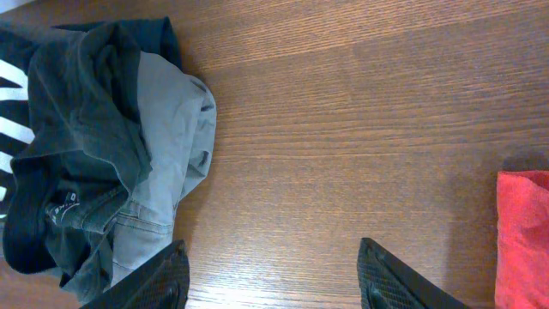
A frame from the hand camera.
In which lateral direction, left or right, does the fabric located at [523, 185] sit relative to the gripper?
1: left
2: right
2: right
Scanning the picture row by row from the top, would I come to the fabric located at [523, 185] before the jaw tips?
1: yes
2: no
1: yes
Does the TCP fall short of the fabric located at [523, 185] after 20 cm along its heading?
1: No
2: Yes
1: No
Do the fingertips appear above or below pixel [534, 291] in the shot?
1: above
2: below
1: above
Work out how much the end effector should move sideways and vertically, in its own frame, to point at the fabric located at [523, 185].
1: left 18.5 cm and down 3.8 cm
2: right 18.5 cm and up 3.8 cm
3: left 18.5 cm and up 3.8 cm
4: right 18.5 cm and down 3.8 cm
4: right 18.5 cm and down 3.8 cm
